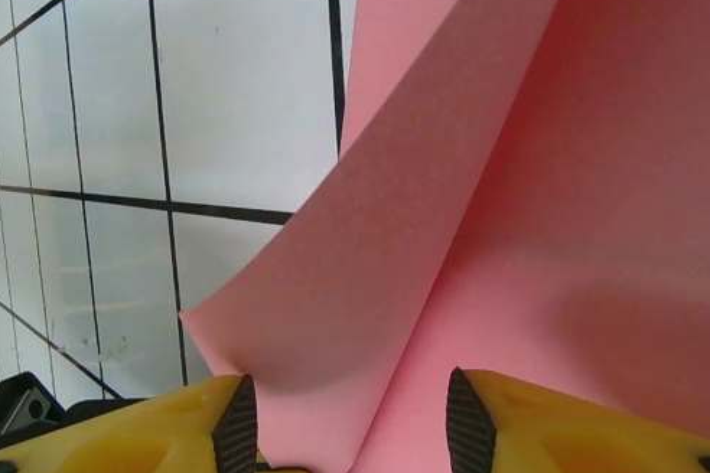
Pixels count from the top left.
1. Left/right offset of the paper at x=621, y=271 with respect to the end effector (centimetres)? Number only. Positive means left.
-4.4
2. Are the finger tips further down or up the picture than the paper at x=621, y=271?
down
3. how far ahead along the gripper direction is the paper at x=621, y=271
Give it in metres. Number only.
0.010
